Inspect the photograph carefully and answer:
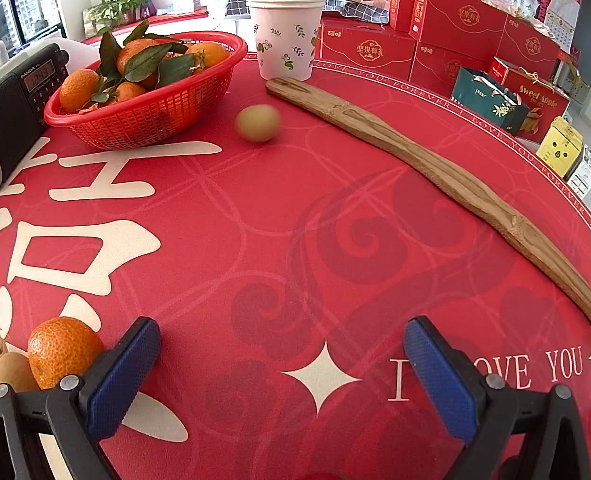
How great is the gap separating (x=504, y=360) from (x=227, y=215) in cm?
16.0

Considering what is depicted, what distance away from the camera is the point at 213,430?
8.8 centimetres

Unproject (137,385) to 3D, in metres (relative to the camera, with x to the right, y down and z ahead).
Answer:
(-0.055, 0.052, 0.082)

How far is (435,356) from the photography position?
83mm

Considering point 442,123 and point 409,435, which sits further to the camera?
point 442,123

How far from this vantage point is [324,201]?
0.509 ft

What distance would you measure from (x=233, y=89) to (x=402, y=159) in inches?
6.38

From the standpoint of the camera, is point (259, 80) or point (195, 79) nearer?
point (195, 79)

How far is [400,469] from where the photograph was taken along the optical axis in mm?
80

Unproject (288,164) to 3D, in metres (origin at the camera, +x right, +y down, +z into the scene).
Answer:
(-0.004, -0.046, 0.172)

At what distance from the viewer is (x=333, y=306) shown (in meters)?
0.121

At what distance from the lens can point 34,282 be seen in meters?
0.116

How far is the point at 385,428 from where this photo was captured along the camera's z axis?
91mm

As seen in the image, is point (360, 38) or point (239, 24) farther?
point (239, 24)

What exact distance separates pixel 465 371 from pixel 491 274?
0.085 m

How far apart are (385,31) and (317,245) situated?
4.121 ft

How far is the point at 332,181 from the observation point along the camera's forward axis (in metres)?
0.165

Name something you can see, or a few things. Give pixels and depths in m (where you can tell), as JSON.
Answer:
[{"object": "long wooden back scratcher", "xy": [453, 181], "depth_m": 0.161}, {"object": "small brown fruit", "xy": [13, 371]}, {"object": "paper cup", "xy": [286, 37], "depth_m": 0.202}, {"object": "black radio", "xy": [13, 106]}, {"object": "yellow-green round fruit", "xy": [258, 123], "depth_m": 0.167}]
